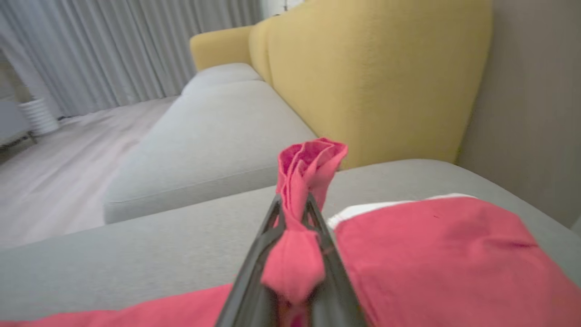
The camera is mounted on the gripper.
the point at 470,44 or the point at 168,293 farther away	the point at 470,44
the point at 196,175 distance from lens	0.506 m
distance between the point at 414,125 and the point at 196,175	0.490 m
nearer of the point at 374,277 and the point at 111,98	the point at 374,277
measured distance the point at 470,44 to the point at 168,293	0.627 m
